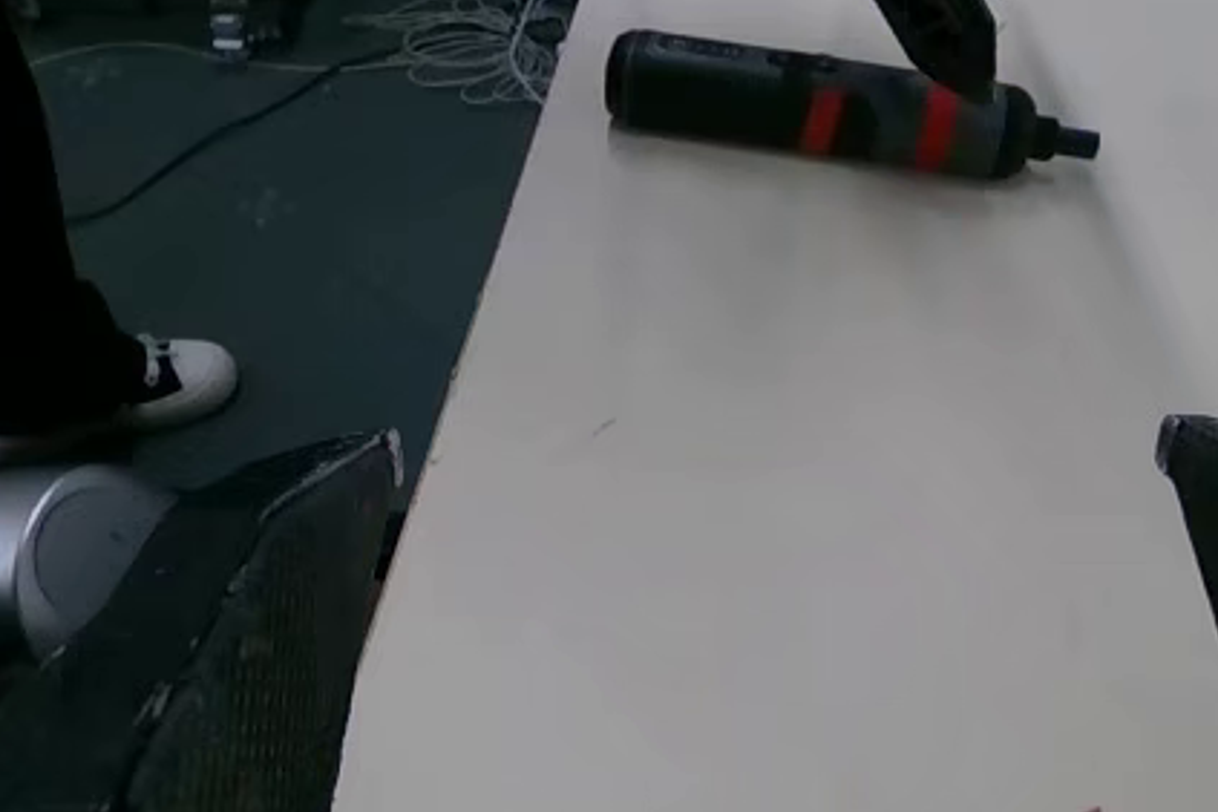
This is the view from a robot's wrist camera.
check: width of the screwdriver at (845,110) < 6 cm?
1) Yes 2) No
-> 1
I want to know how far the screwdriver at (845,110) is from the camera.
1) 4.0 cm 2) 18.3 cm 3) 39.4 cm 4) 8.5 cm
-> 3
